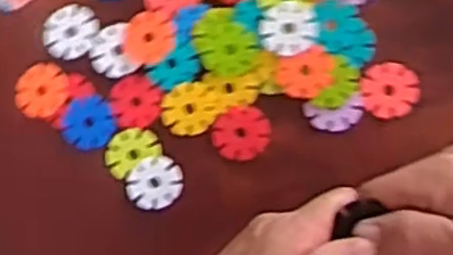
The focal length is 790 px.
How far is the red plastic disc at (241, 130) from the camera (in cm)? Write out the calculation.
Opposite edges: (211, 133), (271, 133)
True size ≈ 3.7 cm
Size in pixels = 271 - 211 = 60 px
Distance from the camera = focal length · true size / size in pixels = 790 · 3.7 / 60 = 48.7 cm
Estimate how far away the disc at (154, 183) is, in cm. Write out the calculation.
Opposite edges: (125, 183), (183, 183)
True size ≈ 3.6 cm
Size in pixels = 183 - 125 = 58 px
Distance from the camera = focal length · true size / size in pixels = 790 · 3.6 / 58 = 49.0 cm
